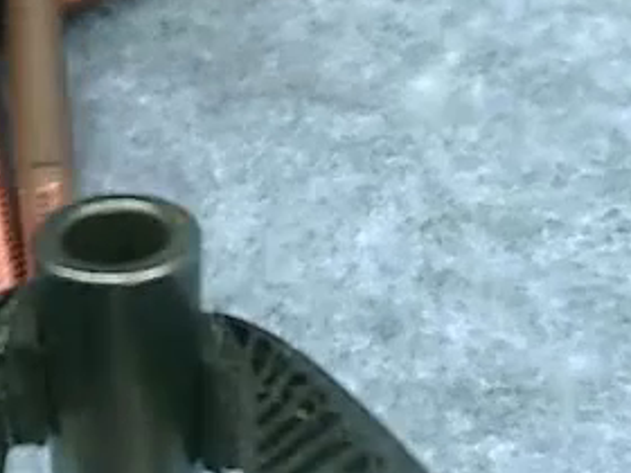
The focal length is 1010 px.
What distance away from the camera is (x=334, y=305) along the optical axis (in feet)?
0.556

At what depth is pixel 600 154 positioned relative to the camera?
0.168 meters

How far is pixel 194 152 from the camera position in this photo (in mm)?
170

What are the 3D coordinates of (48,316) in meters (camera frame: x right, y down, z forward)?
(-0.029, 0.009, 0.108)

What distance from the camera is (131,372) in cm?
10.8

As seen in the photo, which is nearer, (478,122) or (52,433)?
(52,433)

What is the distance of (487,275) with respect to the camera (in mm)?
169

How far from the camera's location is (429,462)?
16.9 centimetres

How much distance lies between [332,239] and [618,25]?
5.7 centimetres

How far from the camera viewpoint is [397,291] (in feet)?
0.555

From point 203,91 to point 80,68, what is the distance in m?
0.022

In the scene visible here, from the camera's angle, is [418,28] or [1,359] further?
[418,28]

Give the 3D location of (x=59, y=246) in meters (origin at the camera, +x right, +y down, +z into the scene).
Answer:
(-0.028, 0.001, 0.109)

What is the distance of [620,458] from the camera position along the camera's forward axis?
16.8 cm

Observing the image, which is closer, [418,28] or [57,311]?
[57,311]

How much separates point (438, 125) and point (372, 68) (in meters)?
0.014

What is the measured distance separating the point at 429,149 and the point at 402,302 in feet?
0.083
